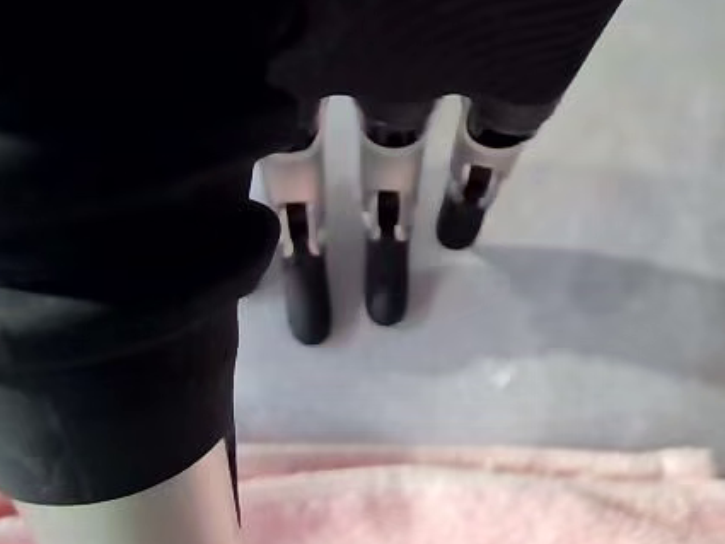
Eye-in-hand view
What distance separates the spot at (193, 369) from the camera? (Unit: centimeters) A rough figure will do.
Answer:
Close to 6cm.
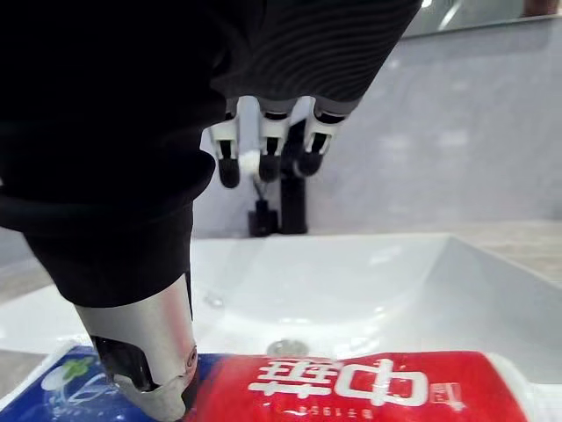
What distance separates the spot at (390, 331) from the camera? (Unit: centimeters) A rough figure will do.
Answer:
Close to 33cm.
